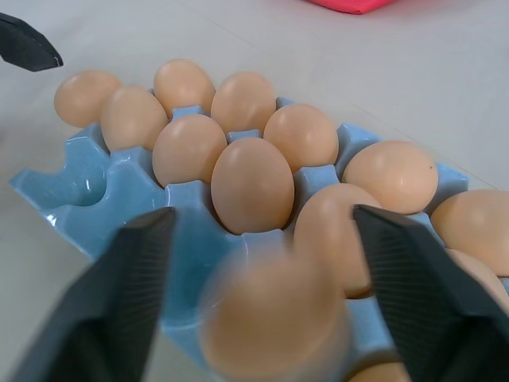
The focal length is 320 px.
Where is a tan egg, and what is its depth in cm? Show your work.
Position in the image: (82, 95)
Opposite edges: (67, 122), (100, 70)
Size in pixels = √((100 - 67)² + (122 - 70)²) = 62 px
Real size ≈ 4.1 cm
Distance = focal length · real size / size in pixels = 320 · 4.1 / 62 = 21.2 cm
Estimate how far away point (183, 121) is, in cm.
16.3
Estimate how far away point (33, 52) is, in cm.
17.4
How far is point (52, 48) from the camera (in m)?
0.178
